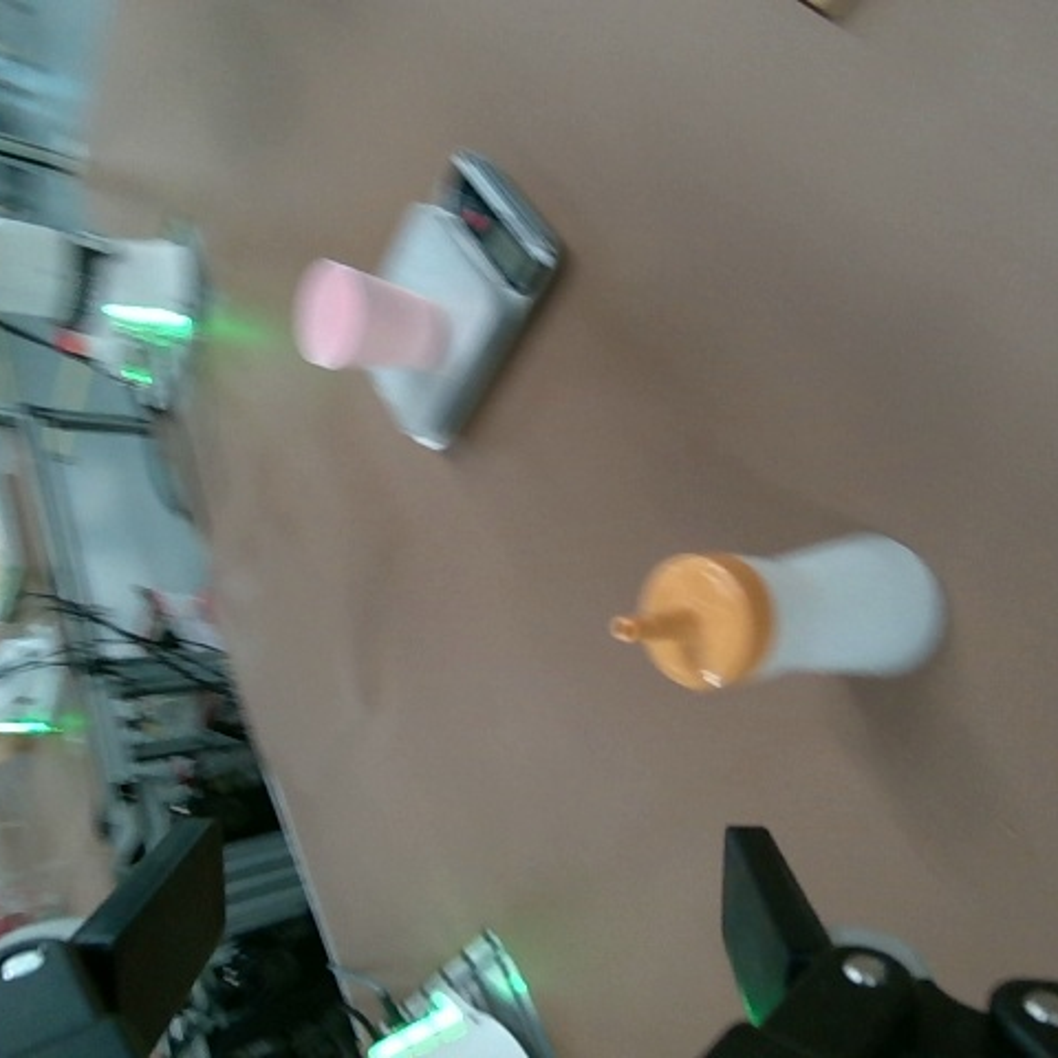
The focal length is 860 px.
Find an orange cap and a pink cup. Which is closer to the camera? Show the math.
Orange cap: at (704, 618), depth ~ 33.4 cm
Pink cup: at (351, 320), depth ~ 60.9 cm
Depths: 33.4 < 60.9
Closer: orange cap
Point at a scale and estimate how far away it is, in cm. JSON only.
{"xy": [474, 247], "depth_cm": 66.3}
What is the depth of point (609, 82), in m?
0.591
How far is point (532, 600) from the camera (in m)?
0.640
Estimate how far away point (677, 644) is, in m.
0.341
